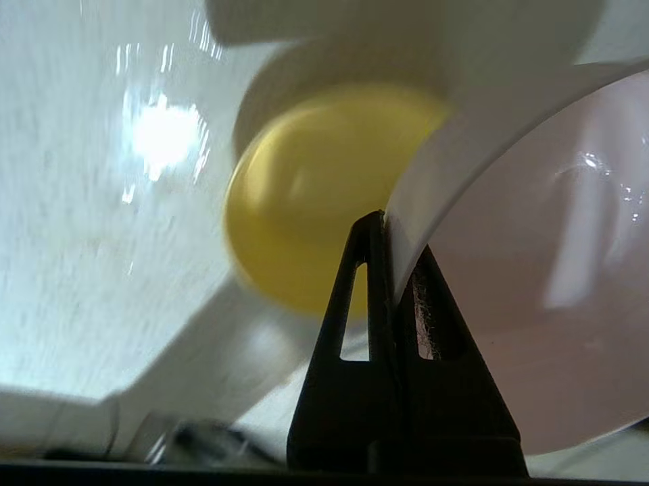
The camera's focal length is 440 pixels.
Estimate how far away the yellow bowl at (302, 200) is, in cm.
24.2
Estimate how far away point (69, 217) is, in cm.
22.4
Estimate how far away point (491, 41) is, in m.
0.23
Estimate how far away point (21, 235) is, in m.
0.22
